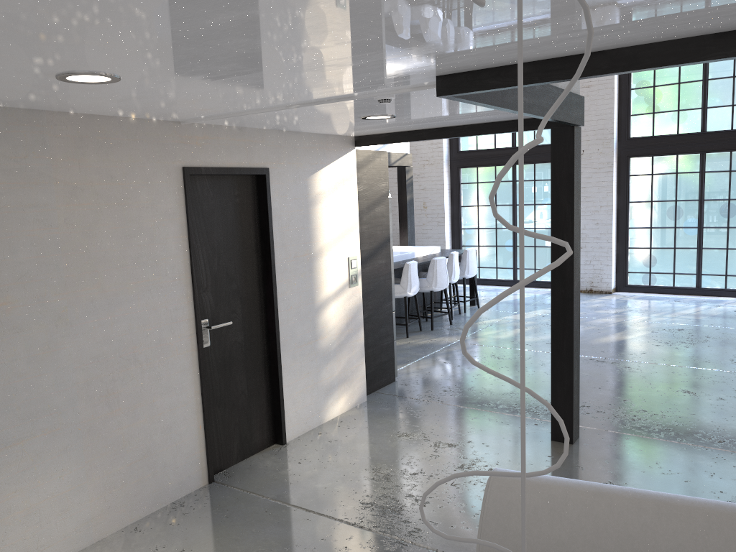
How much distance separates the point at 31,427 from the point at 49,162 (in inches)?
51.7

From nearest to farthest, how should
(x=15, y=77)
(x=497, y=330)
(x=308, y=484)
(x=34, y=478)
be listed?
(x=15, y=77) < (x=34, y=478) < (x=308, y=484) < (x=497, y=330)

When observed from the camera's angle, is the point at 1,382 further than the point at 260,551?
No

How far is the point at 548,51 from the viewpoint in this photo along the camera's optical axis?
7.39 feet

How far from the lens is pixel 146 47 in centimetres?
195

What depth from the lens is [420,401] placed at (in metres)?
5.55

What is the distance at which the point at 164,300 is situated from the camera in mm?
3768

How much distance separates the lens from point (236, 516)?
368cm

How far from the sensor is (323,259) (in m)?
5.02

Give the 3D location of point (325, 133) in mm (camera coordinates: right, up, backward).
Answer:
(-325, 1178, -4921)

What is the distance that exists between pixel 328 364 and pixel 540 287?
282 inches

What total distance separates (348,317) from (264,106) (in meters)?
2.40

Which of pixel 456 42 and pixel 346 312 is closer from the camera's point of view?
pixel 456 42

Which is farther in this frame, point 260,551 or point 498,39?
point 260,551

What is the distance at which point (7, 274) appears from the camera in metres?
3.01

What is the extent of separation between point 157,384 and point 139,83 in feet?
6.15

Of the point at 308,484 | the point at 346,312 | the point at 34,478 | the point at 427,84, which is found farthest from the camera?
the point at 346,312

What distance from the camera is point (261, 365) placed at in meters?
4.58

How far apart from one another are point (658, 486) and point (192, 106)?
135 inches

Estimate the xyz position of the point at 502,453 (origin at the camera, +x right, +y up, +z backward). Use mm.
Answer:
(928, -1157, -4389)

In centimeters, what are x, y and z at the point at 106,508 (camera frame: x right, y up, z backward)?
(-144, -123, -351)

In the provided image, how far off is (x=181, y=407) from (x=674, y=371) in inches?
182

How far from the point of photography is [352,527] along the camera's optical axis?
3.51m
